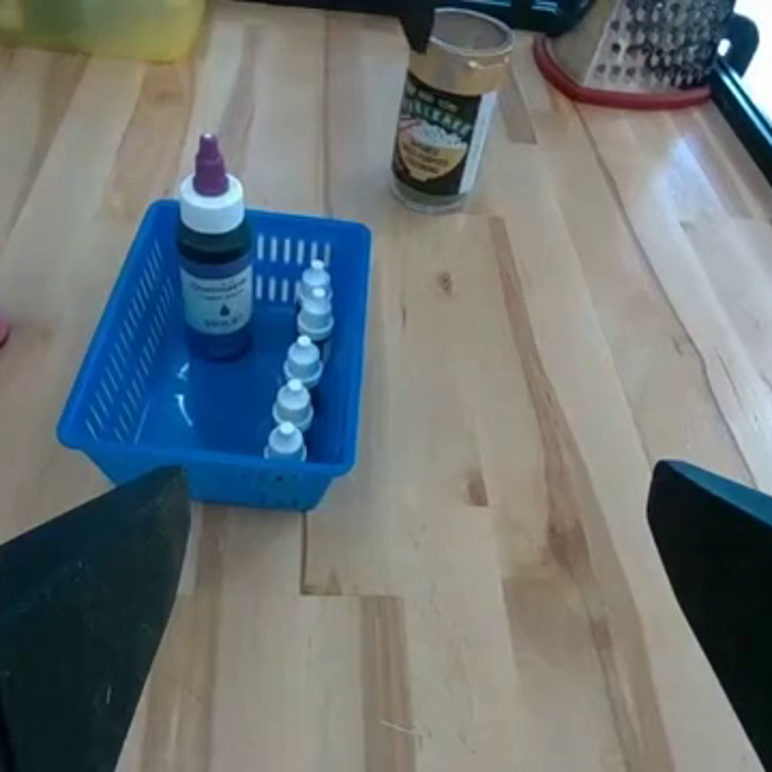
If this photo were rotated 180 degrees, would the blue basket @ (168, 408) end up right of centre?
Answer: yes
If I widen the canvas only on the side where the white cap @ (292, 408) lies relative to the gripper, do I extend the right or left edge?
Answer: left
